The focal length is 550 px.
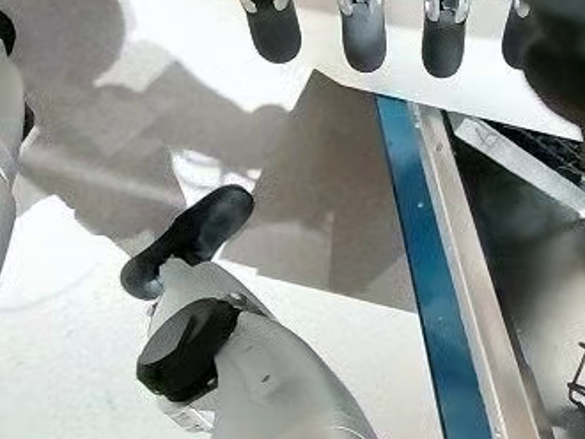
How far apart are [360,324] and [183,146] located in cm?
45.7

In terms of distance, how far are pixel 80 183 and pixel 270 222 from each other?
24.2 centimetres

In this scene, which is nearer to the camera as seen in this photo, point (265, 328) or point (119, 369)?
point (265, 328)

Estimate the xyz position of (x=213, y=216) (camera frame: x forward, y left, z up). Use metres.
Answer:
(0.740, 0.096, 0.005)

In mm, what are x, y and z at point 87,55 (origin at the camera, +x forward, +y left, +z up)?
(670, 224, 186)

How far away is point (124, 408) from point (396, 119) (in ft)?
2.020

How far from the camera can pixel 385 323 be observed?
1.012 meters

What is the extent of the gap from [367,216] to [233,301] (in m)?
0.463

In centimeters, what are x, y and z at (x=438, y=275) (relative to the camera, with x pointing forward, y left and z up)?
(44.1, -11.8, -4.6)

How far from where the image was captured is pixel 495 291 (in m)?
0.400

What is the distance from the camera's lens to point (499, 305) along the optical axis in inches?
15.50

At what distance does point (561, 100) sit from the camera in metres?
0.060

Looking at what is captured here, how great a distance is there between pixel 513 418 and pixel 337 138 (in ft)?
1.664

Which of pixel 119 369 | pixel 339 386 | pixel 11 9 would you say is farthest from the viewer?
pixel 119 369

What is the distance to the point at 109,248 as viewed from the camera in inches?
30.58

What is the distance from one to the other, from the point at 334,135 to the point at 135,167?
259 millimetres

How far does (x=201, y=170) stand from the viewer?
761 millimetres

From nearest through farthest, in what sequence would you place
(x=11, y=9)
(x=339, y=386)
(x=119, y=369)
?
(x=339, y=386)
(x=11, y=9)
(x=119, y=369)

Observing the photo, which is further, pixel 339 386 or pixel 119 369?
pixel 119 369

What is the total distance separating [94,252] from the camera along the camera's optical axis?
77.4 centimetres

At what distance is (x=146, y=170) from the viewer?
74.2 cm

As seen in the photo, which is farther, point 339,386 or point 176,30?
point 176,30

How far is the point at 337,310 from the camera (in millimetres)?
957
